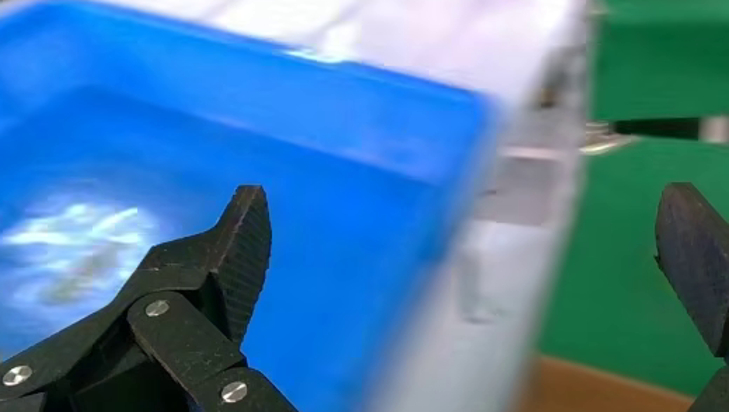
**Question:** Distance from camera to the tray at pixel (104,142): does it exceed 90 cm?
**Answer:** no

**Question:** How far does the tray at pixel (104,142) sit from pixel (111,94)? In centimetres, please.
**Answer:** 6.7 cm

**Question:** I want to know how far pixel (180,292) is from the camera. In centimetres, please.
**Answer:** 11.8 cm

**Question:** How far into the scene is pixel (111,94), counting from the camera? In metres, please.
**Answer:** 0.505 m

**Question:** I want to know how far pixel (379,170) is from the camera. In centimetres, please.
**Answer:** 41.6 cm

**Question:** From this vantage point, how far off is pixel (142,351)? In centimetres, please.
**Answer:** 10.8 cm

